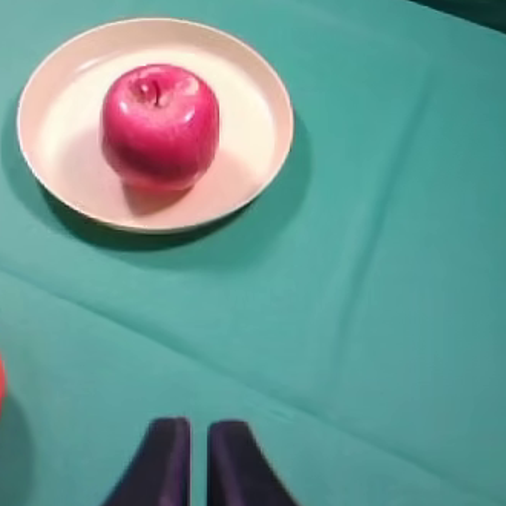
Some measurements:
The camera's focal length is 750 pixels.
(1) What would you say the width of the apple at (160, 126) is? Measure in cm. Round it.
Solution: Maybe 7 cm.
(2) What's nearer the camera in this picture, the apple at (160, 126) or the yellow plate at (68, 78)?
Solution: It's the apple.
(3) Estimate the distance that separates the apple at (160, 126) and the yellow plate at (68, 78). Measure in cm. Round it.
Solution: Just about 13 cm.
